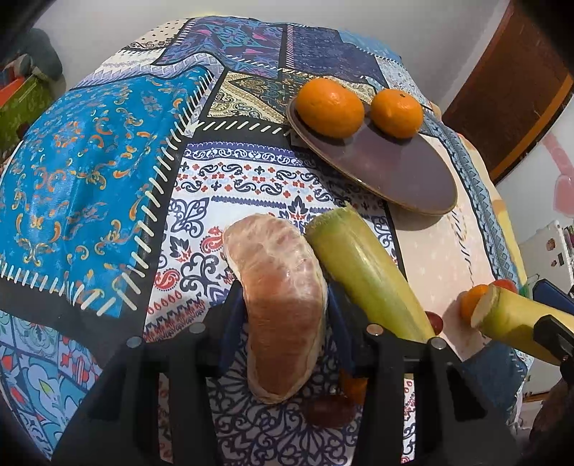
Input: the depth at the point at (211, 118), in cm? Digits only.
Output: 17.6
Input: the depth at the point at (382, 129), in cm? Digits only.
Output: 22.2
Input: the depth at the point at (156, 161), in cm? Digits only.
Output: 13.1
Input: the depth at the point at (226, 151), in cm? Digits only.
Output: 15.7
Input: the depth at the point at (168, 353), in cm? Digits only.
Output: 6.3
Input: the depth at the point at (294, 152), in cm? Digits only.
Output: 17.2
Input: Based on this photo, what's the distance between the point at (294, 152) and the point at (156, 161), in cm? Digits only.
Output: 10.8
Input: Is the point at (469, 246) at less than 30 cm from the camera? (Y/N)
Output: Y.
